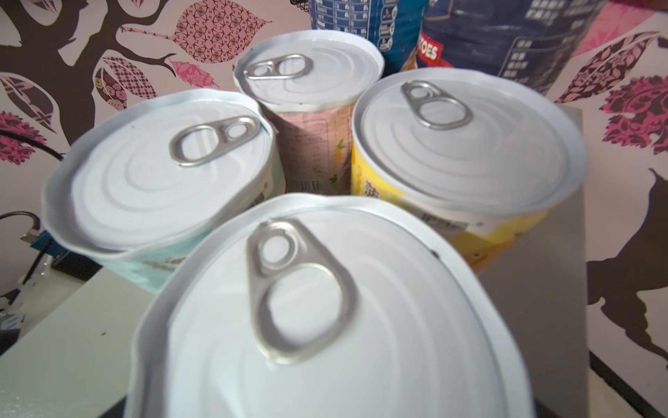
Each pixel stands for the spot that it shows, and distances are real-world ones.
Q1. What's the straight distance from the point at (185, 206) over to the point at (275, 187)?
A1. roughly 3 centimetres

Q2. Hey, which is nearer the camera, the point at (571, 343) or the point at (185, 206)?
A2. the point at (185, 206)

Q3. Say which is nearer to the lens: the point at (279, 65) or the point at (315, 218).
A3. the point at (315, 218)

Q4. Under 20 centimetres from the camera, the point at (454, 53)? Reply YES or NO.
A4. YES

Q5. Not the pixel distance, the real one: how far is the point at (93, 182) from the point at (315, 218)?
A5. roughly 8 centimetres

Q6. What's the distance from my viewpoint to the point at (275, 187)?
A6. roughly 9 centimetres

